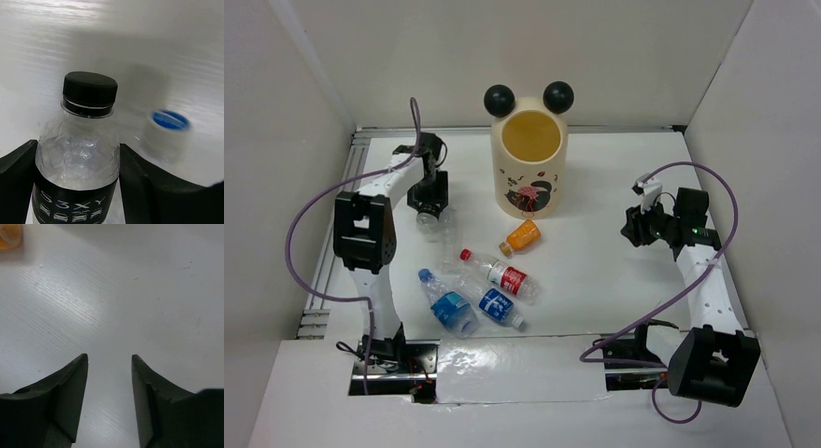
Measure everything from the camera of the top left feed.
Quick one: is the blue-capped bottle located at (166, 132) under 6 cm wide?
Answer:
yep
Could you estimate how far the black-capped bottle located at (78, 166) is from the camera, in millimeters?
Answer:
115 mm
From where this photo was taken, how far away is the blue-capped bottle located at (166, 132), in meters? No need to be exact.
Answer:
0.18 m
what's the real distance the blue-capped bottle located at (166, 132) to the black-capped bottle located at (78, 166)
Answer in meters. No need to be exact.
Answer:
0.11 m
